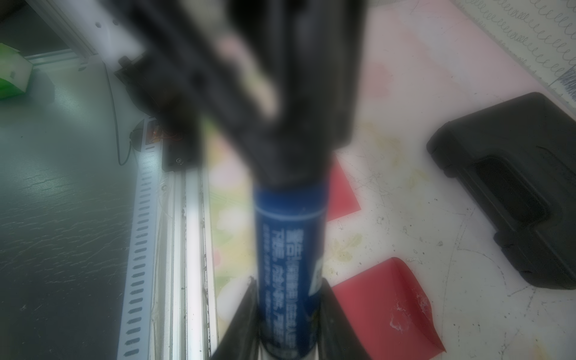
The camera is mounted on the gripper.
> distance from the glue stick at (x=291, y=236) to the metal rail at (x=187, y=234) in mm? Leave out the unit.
318
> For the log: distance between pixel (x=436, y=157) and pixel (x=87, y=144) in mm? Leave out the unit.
663
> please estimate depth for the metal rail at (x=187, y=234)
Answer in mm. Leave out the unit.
326
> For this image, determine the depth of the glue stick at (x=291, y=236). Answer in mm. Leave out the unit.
60
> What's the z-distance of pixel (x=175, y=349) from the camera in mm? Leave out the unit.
262
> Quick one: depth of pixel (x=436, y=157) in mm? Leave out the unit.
343
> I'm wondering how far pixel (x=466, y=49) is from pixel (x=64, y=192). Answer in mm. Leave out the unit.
888
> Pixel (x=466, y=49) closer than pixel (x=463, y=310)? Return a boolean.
false
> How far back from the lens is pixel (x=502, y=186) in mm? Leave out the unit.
296
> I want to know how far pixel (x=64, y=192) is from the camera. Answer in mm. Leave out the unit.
362
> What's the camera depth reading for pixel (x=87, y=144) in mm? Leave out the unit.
407
